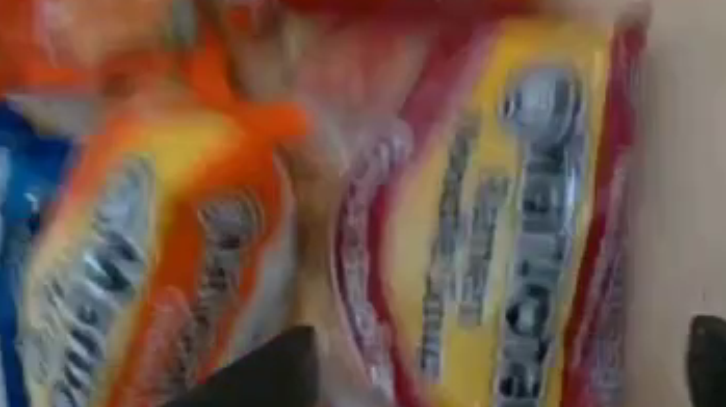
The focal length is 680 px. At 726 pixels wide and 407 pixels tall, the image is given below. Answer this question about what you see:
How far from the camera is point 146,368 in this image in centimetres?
18.9

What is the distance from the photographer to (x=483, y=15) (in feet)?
0.703

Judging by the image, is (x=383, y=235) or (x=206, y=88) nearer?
(x=383, y=235)

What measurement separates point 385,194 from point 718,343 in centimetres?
9.2

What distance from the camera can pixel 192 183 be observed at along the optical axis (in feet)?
0.596

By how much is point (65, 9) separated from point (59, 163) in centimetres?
5.5

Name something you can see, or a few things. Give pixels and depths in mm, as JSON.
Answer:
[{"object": "dark red packet", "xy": [489, 275], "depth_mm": 153}]

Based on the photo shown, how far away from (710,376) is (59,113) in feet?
0.877

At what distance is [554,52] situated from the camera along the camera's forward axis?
0.163 metres

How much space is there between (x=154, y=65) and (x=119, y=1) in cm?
2.4

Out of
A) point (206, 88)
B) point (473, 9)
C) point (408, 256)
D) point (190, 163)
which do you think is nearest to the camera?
point (408, 256)

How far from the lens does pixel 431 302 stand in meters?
0.157

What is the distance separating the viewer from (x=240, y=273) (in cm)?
19.2

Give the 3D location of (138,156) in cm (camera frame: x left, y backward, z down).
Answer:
(5.9, -18.7, -1.2)

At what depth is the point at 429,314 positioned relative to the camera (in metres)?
0.157

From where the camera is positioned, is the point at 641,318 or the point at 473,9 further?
the point at 473,9

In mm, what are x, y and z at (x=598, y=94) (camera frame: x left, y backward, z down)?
(-55, -155, -26)

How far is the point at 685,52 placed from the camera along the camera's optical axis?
18.5 centimetres
